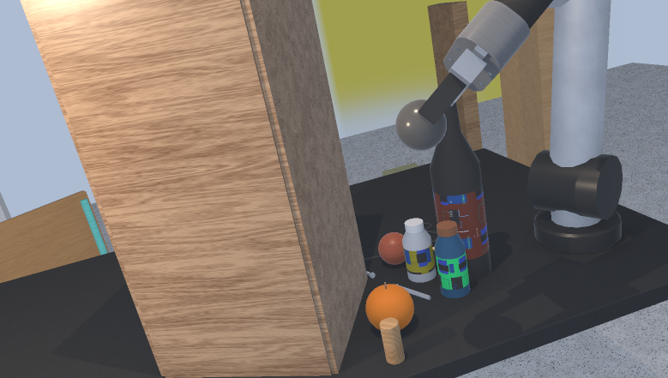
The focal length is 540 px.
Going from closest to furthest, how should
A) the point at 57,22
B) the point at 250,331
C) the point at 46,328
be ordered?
the point at 57,22 → the point at 250,331 → the point at 46,328

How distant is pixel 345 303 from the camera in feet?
2.548

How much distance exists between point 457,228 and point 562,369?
134.8 centimetres

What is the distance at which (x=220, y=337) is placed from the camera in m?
0.727

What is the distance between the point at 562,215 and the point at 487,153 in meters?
0.549

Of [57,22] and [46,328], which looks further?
[46,328]

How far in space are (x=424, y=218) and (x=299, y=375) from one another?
49.1cm

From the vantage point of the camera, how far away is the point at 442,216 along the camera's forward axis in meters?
0.833

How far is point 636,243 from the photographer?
859 mm

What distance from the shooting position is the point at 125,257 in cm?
71.1

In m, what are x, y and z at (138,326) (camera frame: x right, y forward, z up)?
(-0.336, 0.932, -0.236)

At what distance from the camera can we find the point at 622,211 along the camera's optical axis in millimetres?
969

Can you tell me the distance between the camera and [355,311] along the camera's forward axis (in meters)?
0.827

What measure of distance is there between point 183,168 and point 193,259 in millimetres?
123

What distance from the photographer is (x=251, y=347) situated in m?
0.722

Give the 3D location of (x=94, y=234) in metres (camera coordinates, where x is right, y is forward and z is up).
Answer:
(-0.935, 2.126, -0.178)

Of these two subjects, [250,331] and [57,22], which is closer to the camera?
[57,22]

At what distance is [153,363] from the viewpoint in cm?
81.7

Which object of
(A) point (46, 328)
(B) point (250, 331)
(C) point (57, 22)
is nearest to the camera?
(C) point (57, 22)

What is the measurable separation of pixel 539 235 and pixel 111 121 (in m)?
0.685

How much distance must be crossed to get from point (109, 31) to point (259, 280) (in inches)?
13.24

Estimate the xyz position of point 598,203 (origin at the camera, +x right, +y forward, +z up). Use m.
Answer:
(0.407, 0.824, -0.022)
